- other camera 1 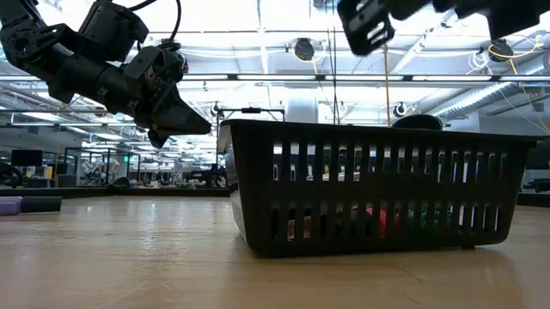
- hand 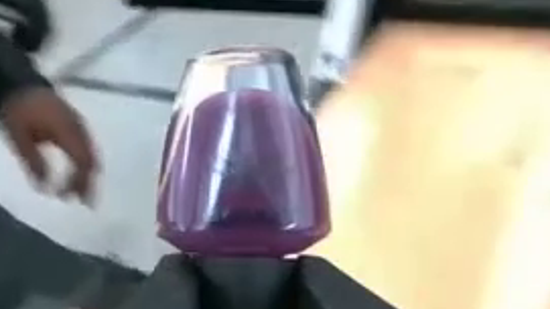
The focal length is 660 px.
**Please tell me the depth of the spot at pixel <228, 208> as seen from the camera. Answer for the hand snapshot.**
9.2 cm

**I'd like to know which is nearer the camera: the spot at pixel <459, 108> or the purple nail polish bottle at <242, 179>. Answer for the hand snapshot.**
The purple nail polish bottle at <242, 179>

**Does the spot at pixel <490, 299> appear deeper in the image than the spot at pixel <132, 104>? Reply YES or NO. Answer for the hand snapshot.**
NO

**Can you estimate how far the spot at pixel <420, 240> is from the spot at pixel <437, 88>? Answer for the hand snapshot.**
16.1 cm

